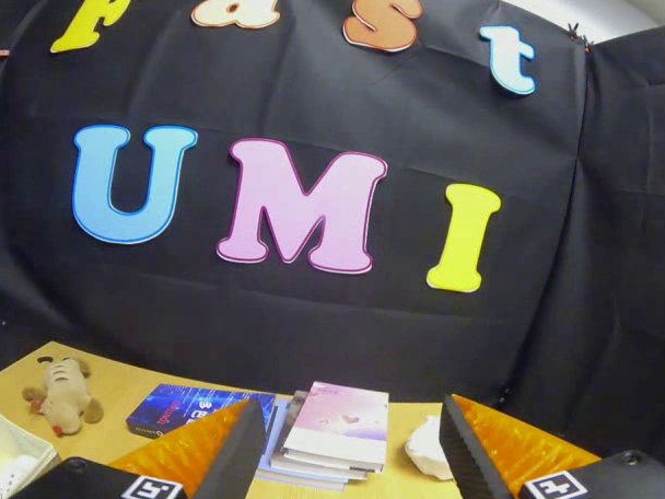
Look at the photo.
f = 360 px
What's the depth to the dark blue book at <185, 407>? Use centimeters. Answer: 57.8 centimeters.
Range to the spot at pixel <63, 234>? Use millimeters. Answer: 785 millimeters.
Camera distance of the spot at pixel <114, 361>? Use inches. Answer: 30.7 inches.
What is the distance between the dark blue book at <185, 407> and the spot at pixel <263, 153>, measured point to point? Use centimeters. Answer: 64.6 centimeters.
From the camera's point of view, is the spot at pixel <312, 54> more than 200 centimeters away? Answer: No.
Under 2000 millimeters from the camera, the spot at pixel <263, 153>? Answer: Yes.
